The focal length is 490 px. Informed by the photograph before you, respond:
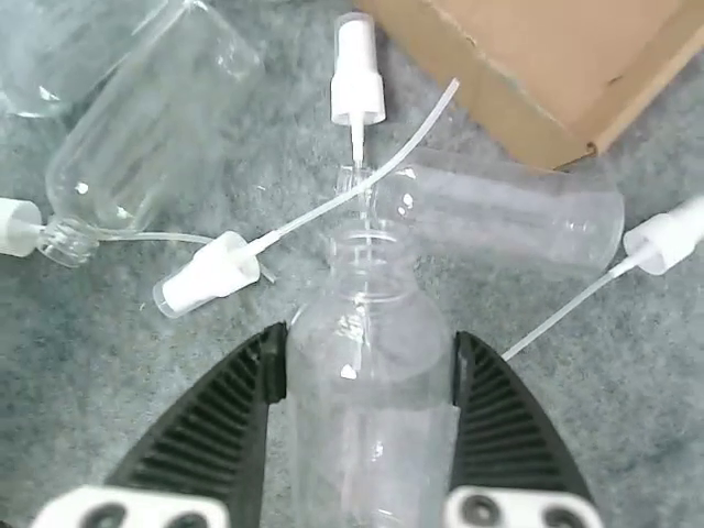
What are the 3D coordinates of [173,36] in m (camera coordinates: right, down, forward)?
(-0.087, -0.105, 0.229)

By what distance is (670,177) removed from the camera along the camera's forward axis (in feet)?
0.780

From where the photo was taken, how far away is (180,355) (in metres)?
0.224

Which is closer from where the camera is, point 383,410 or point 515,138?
point 383,410

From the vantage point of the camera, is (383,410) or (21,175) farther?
(21,175)

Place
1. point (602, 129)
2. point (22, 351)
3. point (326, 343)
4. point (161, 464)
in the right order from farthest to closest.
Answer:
1. point (22, 351)
2. point (602, 129)
3. point (326, 343)
4. point (161, 464)

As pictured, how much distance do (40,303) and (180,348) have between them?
6.5cm

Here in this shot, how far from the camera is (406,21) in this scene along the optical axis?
20.6 cm

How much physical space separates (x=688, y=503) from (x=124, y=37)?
13.38 inches

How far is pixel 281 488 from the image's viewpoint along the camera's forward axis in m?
0.223

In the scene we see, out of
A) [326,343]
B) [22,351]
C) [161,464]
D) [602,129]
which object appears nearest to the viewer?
[161,464]

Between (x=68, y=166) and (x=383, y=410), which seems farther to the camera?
(x=68, y=166)

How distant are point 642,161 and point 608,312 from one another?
2.92 inches

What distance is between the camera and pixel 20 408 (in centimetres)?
21.9

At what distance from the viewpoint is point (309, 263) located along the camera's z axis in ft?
0.752

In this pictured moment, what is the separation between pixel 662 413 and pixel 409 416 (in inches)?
6.62

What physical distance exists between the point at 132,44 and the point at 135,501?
21.7 cm

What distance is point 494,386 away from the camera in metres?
0.110

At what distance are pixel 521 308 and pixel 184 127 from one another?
0.178 meters

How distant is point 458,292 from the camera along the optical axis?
23.2 cm

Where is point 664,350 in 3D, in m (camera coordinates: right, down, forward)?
(0.142, 0.040, 0.235)

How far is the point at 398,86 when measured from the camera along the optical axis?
0.234 metres

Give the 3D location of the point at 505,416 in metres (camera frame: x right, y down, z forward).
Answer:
(0.029, 0.030, 0.100)
